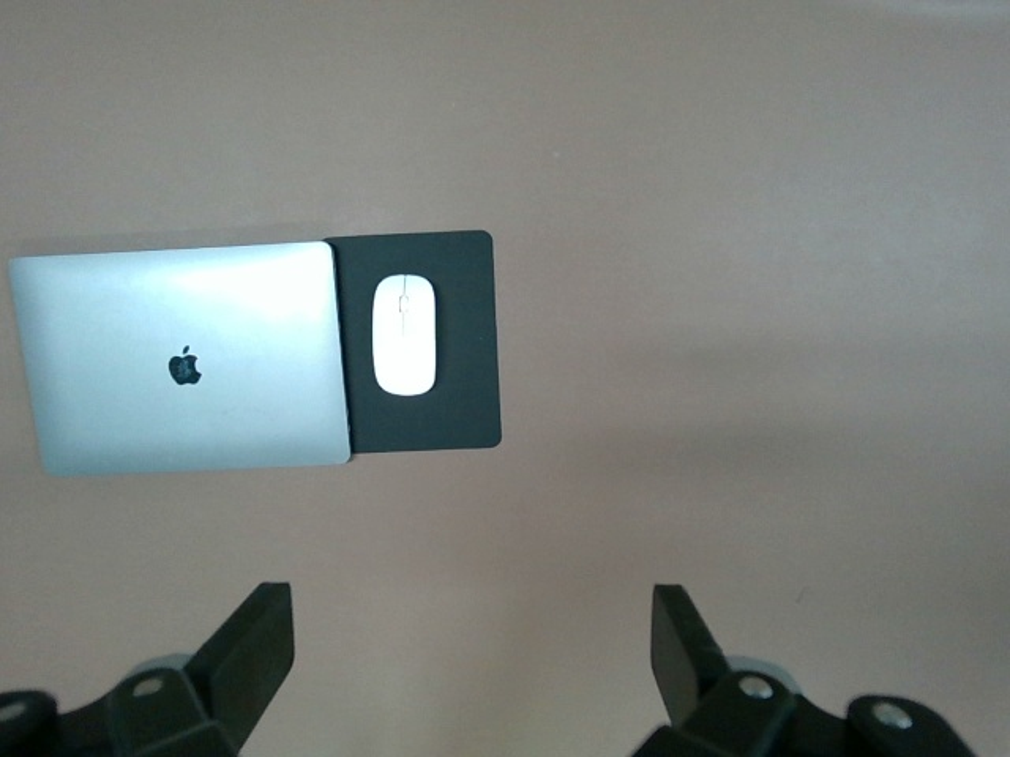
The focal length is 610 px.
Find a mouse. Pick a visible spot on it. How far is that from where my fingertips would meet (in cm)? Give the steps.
Where the fingertips would meet: at (471, 616), depth ≈ 16.4 cm
Mouse: at (406, 331), depth ≈ 57.1 cm
Forward = object depth − fingertip depth = 57.1 − 16.4 = 40.7 cm
Right of the fingertips ≈ -8.6 cm
Down from the fingertips ≈ -11.2 cm
Total distance = √(forward² + right² + down²) = √(40.7² + (-8.6)² + (-11.2)²) = 43.1 cm
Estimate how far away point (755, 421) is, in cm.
59.9
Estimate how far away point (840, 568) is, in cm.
62.3
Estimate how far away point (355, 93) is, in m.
0.551
